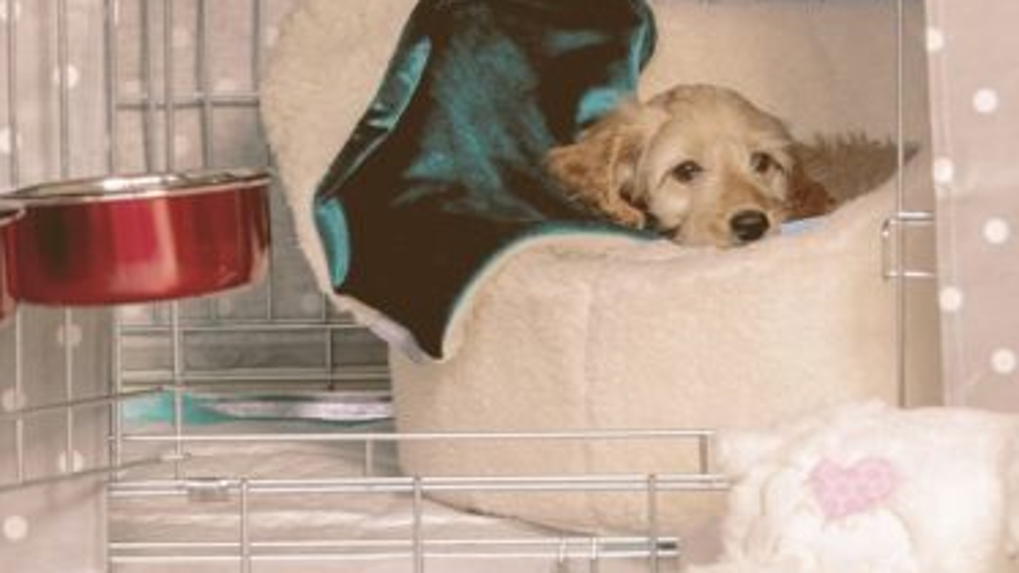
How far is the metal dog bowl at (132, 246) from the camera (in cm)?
208.4
